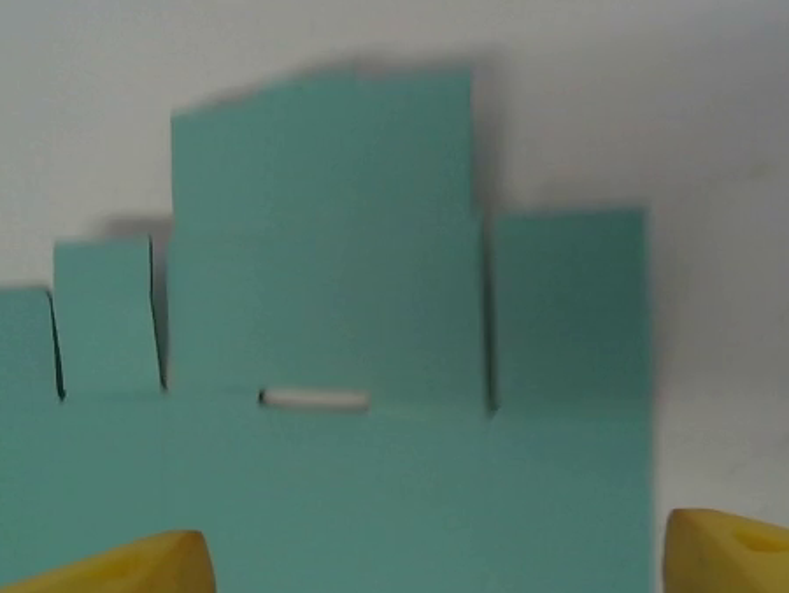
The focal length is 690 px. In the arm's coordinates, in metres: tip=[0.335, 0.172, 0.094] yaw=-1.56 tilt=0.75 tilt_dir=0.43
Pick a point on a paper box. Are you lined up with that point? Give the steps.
Paper box: pixel (379, 450)
Going straight down, the gripper lands at: (539, 504)
Gap right in the image ≈ -0.043 m
Gap up in the image ≈ 0.013 m
Image right, in the arm's axes = (cos(yaw), sin(yaw)) = (cos(-1.56), sin(-1.56)) = (0.011, -1.000)
Image up, in the arm's axes = (-sin(yaw), cos(yaw)) = (1.000, 0.011)
Move = gap right × image right + gap up × image up = -0.043 × (0.011, -1.000) + 0.013 × (1.000, 0.011) = (0.013, 0.043) m
Target = tip + move = (0.335, 0.172) + (0.013, 0.043) = (0.348, 0.215) m
Length of the move = √(0.013² + 0.043²) = 0.045 m
Lined up (within 0.02 m)? 0.045 ≥ 0.02, so no
